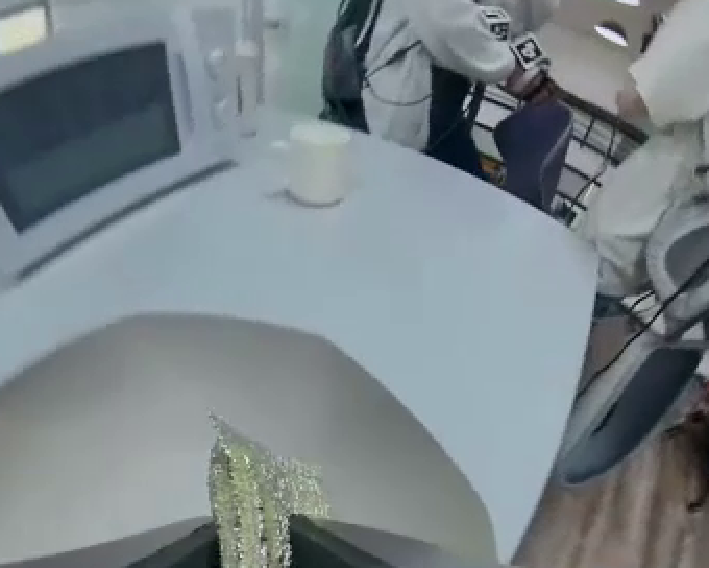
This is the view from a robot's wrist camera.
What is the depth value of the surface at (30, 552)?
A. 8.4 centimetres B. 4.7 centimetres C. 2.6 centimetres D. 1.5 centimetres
A

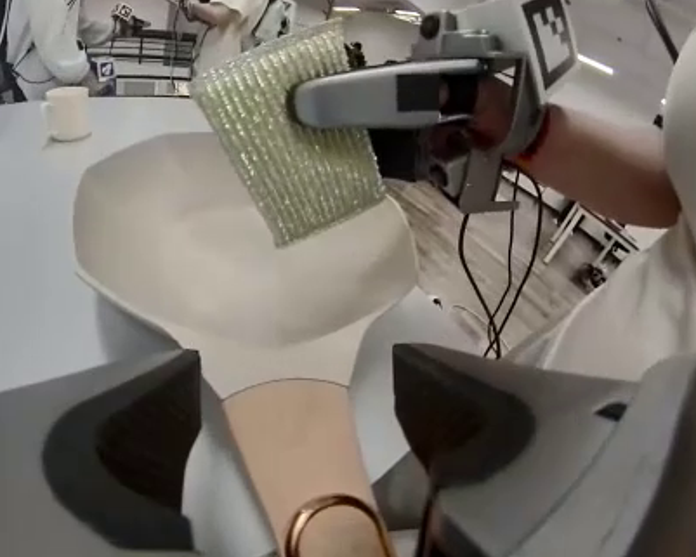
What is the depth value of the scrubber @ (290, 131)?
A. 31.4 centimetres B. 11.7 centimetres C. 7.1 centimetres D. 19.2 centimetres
B

